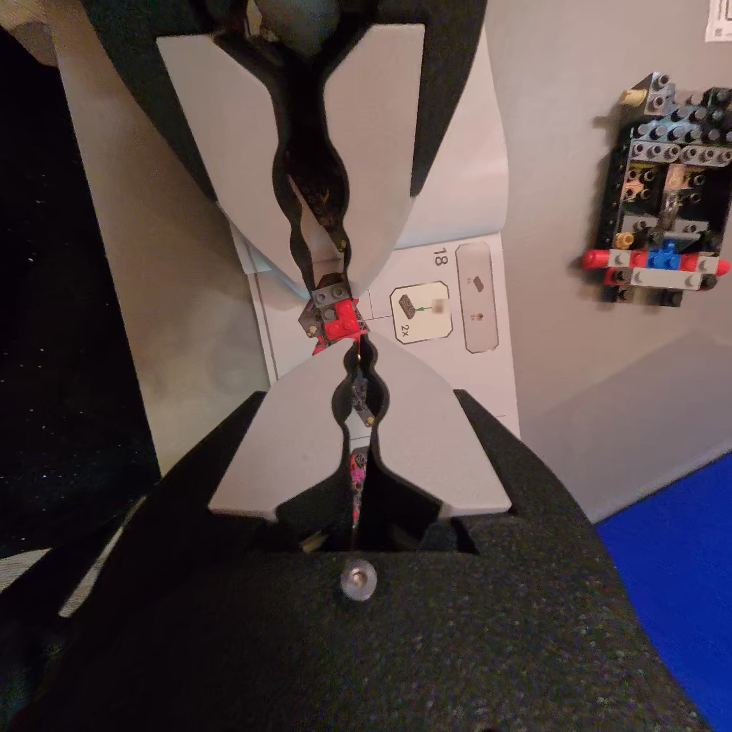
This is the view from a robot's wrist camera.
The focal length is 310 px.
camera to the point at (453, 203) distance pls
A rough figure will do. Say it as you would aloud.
six inches

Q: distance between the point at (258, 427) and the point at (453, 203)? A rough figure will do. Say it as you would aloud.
five inches

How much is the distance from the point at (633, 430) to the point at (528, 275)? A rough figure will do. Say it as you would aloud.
four inches

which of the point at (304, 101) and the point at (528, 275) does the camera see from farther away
the point at (528, 275)

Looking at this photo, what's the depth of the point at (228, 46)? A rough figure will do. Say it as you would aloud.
three inches

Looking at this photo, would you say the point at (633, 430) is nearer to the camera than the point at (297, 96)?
no

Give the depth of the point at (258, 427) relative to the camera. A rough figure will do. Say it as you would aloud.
three inches

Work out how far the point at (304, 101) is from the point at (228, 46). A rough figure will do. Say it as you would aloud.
two inches

